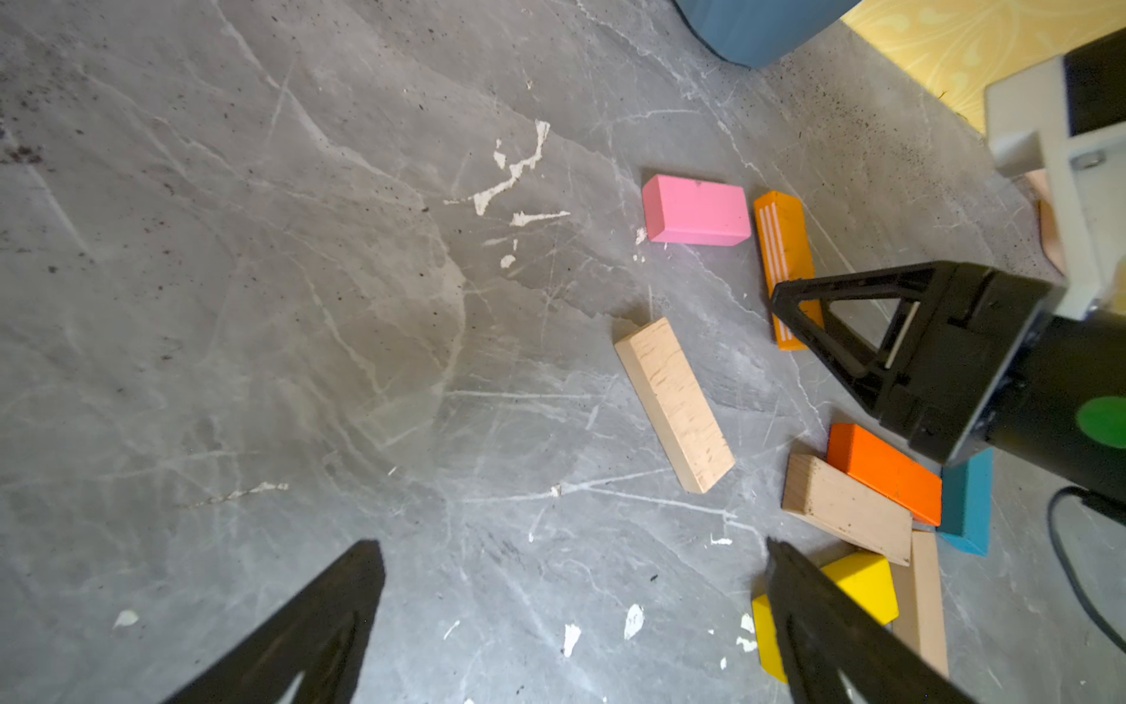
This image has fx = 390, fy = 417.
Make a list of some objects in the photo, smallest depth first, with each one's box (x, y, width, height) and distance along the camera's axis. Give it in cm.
1. natural wooden block: [615, 318, 120, 175]; 18.1 cm
2. pink block: [642, 175, 109, 71]; 20.0 cm
3. natural wooden block: [891, 531, 57, 146]; 22.2 cm
4. orange block: [754, 191, 69, 160]; 22.6 cm

